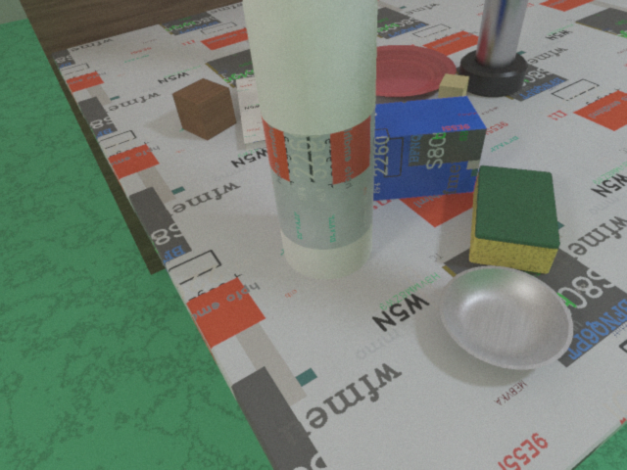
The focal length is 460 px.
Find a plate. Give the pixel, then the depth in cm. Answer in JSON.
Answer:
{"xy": [409, 70], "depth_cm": 72.0}

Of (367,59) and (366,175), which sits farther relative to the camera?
(366,175)

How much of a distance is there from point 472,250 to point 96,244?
1304 millimetres

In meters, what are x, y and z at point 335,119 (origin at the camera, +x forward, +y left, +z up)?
(0.318, -0.015, 0.079)

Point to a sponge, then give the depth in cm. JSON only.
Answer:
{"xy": [514, 219], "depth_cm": 41.6}

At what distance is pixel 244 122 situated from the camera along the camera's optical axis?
0.625m

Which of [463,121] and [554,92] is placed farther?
[554,92]

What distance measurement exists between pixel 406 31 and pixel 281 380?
0.704 m

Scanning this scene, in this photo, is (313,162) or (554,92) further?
(554,92)

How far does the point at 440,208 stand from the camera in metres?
0.492

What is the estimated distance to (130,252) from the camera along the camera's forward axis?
1402mm

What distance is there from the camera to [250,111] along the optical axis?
647 mm

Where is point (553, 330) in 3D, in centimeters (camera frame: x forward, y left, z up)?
(36.3, -18.7, -7.5)

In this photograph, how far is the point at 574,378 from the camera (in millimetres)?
345

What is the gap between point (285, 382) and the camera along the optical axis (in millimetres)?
360

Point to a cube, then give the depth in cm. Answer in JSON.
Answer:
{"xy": [205, 109], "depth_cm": 59.6}

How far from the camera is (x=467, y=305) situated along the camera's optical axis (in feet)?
1.290

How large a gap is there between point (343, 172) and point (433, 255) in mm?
147

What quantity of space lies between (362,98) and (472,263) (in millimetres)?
201

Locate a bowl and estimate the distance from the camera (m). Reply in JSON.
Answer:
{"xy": [506, 317], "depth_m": 0.383}

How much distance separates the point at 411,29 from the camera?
2.768 ft
